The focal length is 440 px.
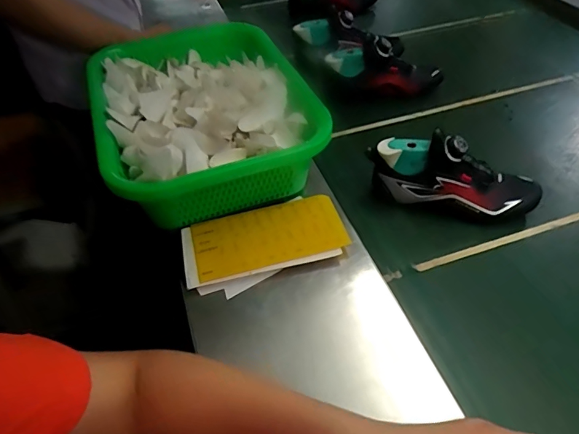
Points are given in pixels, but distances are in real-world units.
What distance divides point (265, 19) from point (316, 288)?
3.175 feet

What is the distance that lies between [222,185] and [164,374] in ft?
0.815

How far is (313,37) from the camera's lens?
0.920m

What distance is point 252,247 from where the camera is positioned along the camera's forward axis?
0.551 m

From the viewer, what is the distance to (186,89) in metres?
0.634

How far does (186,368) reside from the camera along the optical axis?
1.190 ft

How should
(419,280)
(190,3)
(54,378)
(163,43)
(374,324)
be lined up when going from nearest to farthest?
(54,378) → (374,324) → (419,280) → (163,43) → (190,3)

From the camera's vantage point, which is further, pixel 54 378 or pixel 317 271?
pixel 317 271

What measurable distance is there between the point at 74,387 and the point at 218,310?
0.225 metres

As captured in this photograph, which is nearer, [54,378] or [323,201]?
[54,378]

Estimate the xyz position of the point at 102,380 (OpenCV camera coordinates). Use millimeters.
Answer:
(-148, 130, 349)

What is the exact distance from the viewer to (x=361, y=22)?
42.90 inches

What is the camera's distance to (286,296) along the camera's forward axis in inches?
20.52

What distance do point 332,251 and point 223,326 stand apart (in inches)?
6.34

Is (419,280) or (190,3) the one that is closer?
(419,280)

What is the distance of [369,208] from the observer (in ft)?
2.230

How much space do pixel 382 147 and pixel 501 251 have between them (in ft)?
0.704

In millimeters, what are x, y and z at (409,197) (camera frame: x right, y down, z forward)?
(177, -29, 640)

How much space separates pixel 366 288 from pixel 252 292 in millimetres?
137

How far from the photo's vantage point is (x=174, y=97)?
2.045 feet

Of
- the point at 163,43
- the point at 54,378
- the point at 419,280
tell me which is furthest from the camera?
the point at 163,43

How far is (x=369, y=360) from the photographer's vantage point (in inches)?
17.99

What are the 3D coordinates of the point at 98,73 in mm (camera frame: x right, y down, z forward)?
(-286, -214, 659)
